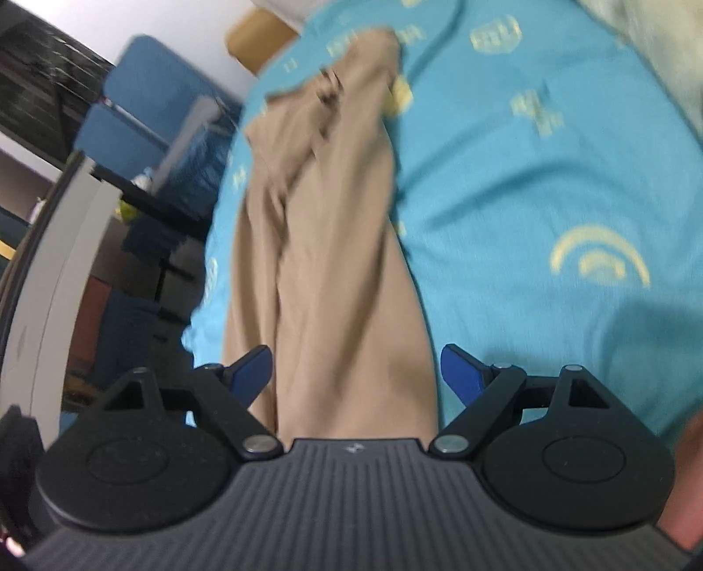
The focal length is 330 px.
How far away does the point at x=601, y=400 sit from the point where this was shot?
65 millimeters.

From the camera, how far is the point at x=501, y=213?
224 millimeters.

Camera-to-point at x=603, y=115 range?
189 millimeters.

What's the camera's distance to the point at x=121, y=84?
927 millimeters.

